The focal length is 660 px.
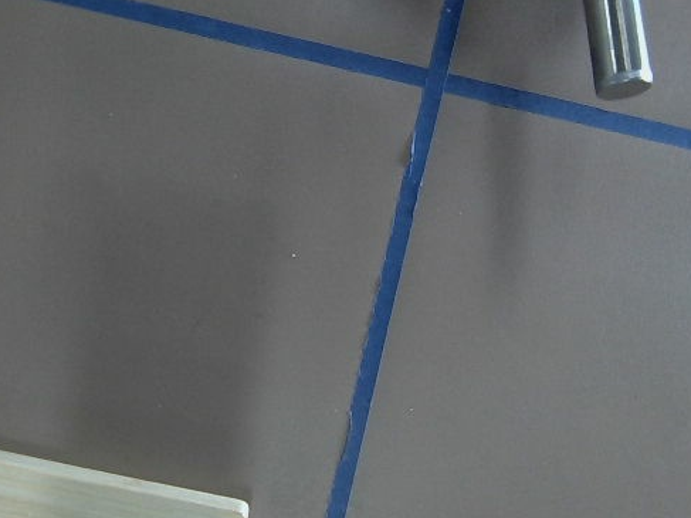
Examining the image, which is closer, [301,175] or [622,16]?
[622,16]

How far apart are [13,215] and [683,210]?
1.143 feet

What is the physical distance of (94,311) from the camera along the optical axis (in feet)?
1.116

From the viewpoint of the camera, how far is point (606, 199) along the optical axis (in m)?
0.344

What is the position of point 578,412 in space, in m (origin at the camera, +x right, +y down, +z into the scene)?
(0.123, 0.081, 0.345)

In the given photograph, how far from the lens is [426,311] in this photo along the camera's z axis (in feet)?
1.125

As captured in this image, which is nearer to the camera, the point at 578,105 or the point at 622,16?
the point at 622,16

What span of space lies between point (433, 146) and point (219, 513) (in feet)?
0.714

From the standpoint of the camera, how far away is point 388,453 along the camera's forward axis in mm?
344

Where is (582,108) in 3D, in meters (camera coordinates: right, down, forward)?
(0.124, -0.078, 0.343)

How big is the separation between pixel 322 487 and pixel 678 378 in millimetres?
197

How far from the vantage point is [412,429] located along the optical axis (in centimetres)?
34.4

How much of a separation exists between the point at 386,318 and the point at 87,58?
20.4 cm

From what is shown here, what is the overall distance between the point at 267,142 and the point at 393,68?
76mm

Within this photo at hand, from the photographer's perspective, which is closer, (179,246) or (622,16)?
(622,16)

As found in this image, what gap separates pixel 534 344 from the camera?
344 mm

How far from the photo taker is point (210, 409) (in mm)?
342

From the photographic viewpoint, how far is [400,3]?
34.1 centimetres

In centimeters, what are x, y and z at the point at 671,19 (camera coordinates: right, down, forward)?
(17.0, -12.5, 34.3)

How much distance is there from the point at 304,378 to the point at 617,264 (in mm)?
175

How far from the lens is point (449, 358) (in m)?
0.343
